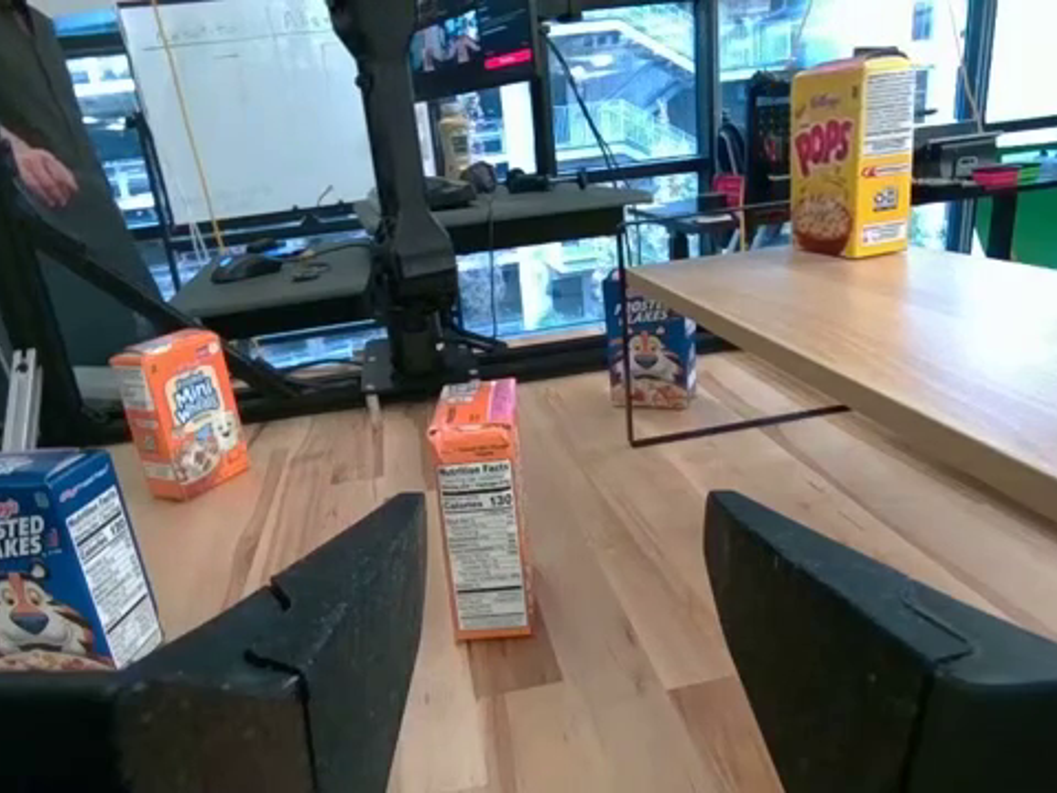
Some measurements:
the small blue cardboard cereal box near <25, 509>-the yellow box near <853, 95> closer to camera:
small blue cardboard cereal box
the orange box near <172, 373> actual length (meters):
0.128
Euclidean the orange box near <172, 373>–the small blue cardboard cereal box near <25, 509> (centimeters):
23.8
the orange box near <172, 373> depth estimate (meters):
0.560
